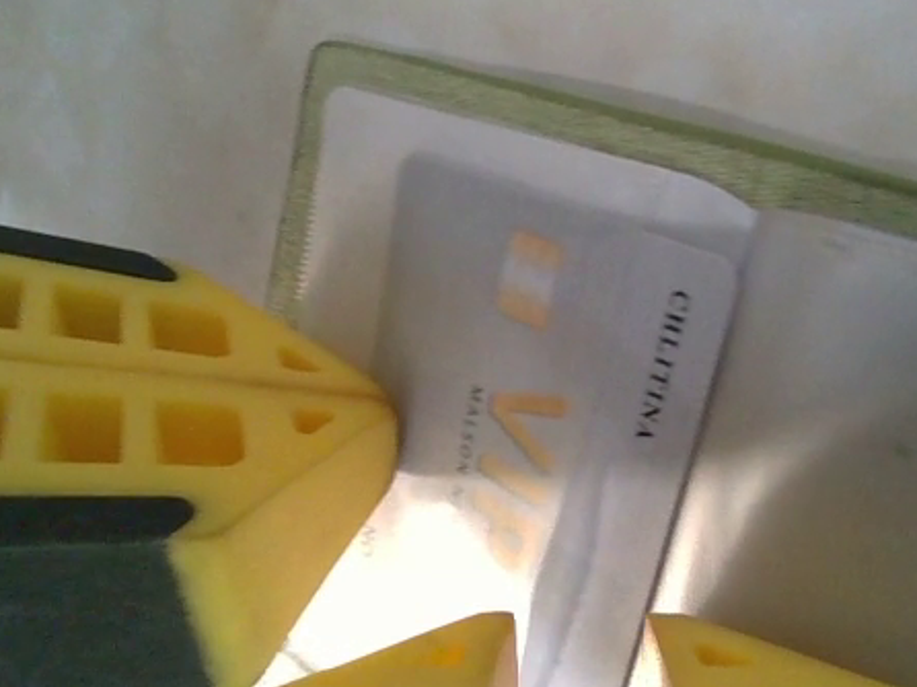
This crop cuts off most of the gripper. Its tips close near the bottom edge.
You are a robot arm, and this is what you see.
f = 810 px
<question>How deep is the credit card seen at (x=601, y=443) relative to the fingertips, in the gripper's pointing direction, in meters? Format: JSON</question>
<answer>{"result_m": 0.019}</answer>
